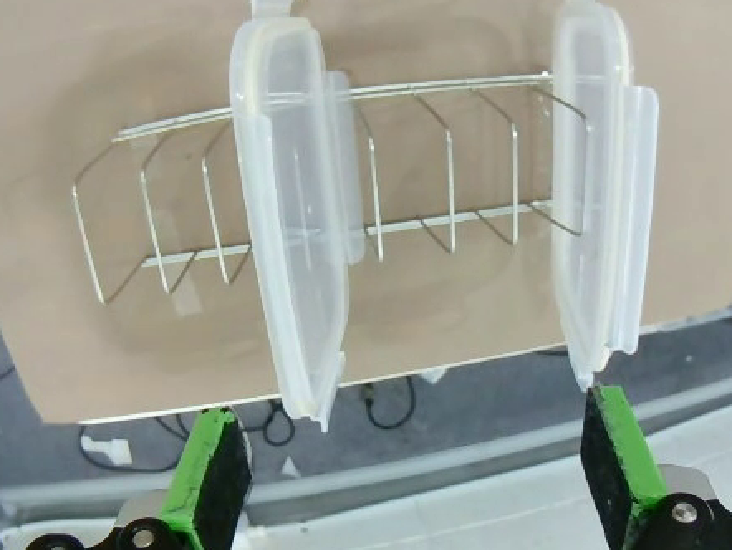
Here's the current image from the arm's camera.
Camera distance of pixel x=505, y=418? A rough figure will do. 5 ft or so.
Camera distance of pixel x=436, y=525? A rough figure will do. 5 ft or so.
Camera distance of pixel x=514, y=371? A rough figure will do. 5 ft or so.
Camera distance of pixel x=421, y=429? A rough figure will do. 5 ft or so.
